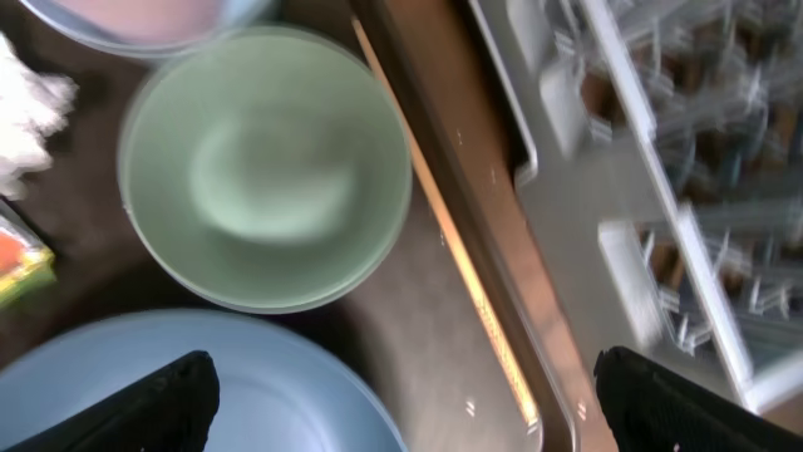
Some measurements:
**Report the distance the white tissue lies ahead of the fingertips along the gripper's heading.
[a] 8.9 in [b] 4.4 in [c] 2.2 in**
[b] 4.4 in

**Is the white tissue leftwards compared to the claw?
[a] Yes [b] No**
[a] Yes

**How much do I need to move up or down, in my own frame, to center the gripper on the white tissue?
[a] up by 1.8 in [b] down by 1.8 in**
[a] up by 1.8 in

